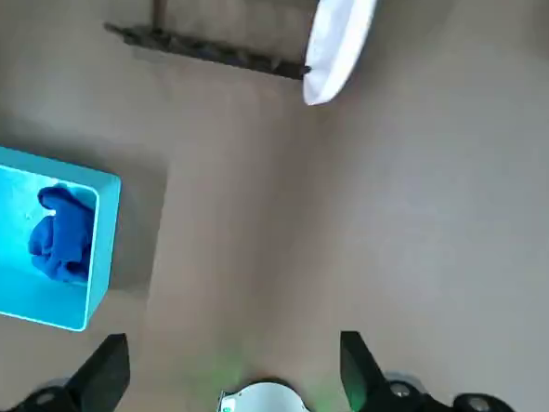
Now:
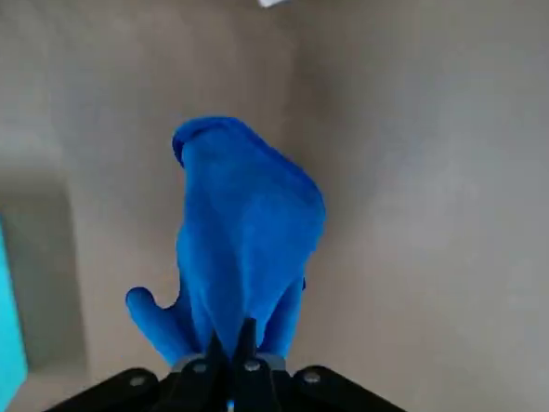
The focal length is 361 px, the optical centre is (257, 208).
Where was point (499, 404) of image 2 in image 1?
[415, 364]
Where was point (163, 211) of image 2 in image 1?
[222, 196]
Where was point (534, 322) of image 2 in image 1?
[442, 308]
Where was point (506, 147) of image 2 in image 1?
[434, 192]
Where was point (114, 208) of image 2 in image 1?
[193, 190]
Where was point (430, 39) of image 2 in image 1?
[396, 124]
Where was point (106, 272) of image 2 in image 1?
[177, 229]
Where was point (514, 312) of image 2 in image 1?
[430, 299]
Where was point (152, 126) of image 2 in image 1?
[228, 145]
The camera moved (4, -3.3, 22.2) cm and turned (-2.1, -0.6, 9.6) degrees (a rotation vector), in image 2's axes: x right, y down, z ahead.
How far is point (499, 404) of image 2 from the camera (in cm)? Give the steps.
In image 1: (415, 364)
Lens distortion: small
Corrected for the turn = (415, 364) rotated by (2.1, 0.6, -9.6) degrees = (440, 321)
Shift in y = 321 - 404 = -83 px
Pixels from centre = 321 - 208 = 113 px
Depth = (focal length · move down - pixels from centre · move ahead) / shift = (361 · (-3.3) - 113 · 22.2) / (-83) = (-1191.3 - 2508.6) / (-83) = -3699.9 / (-83) = 44.6 cm
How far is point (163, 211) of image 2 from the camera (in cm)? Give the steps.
In image 1: (222, 196)
Lens distortion: small
Corrected for the turn = (222, 196) rotated by (2.1, 0.6, -9.6) degrees = (223, 189)
Shift in x = 223 - 163 = 60 px
Pixels from centre = 223 - 257 = -34 px
Depth = (focal length · move right - pixels from centre · move ahead) / shift = (361 · 4 - (-34) · 22.2) / 60 = (1444 - (-754.8)) / 60 = 2198.8 / 60 = 36.6 cm
